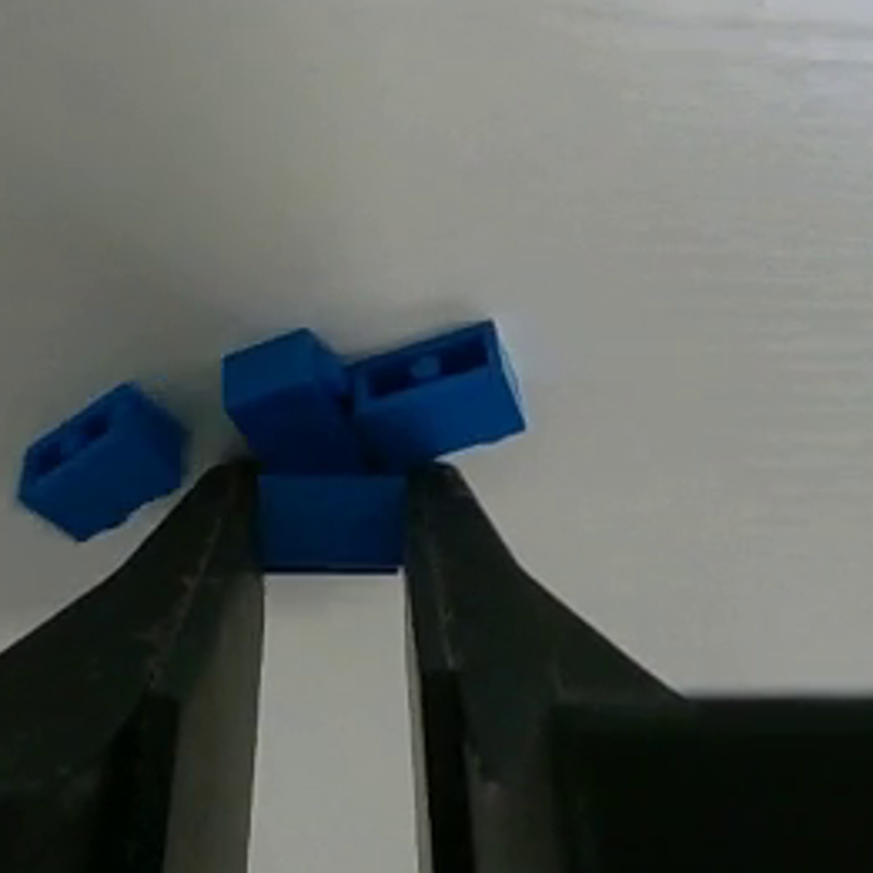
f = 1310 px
- If the photo were cut along a vertical line running between the blue lego at pixel (326, 526) and the small blue brick at pixel (118, 453), which piece would hold the small blue brick at pixel (118, 453), the left or right one?
(a) right
(b) left
- (b) left
- If the small blue brick at pixel (118, 453) must end up exactly halfway across the photo, which way does it travel, right or left?
(a) right
(b) left
- (a) right
